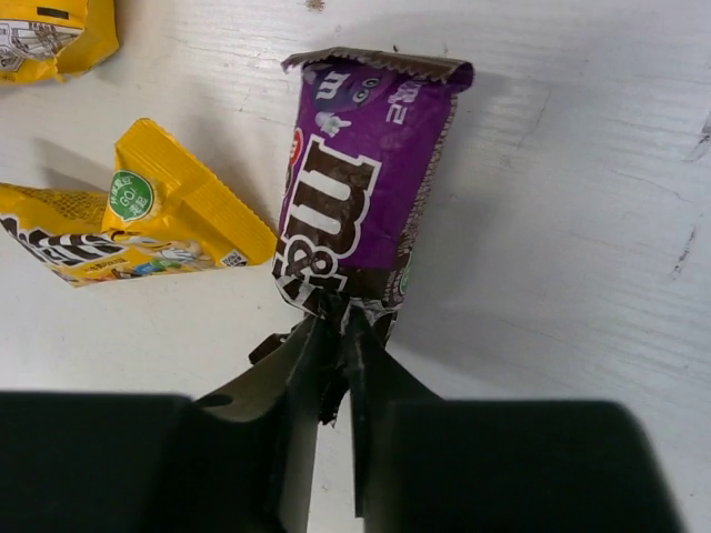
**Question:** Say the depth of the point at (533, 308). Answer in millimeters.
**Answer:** Looks like 135 mm.

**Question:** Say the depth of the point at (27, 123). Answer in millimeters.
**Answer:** Looks like 207 mm.

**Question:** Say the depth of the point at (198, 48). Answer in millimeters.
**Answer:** Looks like 154 mm.

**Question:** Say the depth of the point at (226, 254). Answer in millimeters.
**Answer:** Looks like 162 mm.

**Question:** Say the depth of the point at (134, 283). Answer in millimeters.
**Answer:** Looks like 212 mm.

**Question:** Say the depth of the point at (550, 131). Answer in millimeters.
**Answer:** Looks like 117 mm.

